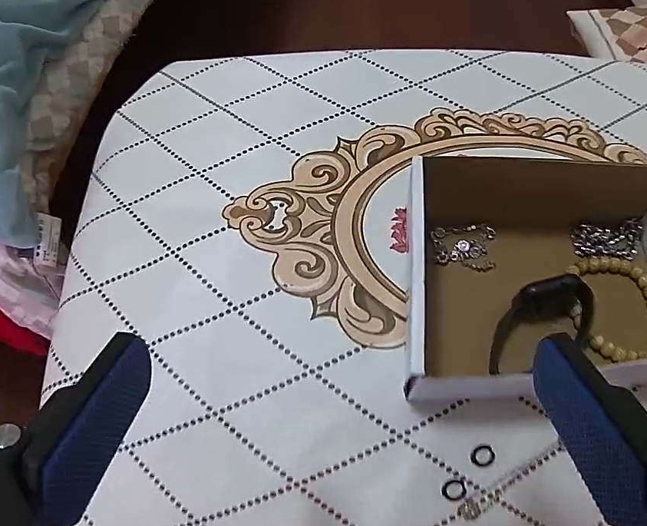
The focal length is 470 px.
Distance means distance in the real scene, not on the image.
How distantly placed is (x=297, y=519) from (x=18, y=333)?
43.7cm

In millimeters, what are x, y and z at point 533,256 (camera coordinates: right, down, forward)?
(135, -2, 284)

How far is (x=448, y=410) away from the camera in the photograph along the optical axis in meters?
0.251

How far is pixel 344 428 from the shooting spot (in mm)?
253

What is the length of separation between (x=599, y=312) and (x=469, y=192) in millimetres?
116

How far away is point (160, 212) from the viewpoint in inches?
12.91

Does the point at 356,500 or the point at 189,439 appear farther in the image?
the point at 189,439

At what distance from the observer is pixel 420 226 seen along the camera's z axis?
8.84 inches

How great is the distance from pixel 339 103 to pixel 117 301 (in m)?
0.225

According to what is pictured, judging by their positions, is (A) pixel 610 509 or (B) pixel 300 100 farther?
(B) pixel 300 100

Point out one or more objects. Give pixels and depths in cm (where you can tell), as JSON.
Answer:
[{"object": "thin necklace", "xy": [497, 491]}, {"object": "black watch", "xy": [542, 302], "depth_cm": 26.4}, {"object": "silver chain", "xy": [609, 238]}, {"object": "table", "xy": [259, 177], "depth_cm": 33.3}]

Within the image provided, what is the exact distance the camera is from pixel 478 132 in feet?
1.095

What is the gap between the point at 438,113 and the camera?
1.132 feet

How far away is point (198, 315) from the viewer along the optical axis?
29.0cm

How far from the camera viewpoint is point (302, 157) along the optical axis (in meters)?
0.337

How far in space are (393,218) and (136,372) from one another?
0.742 ft

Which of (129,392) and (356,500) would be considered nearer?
(129,392)

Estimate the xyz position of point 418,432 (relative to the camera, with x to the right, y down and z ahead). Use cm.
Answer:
(5.2, 9.5, 24.8)
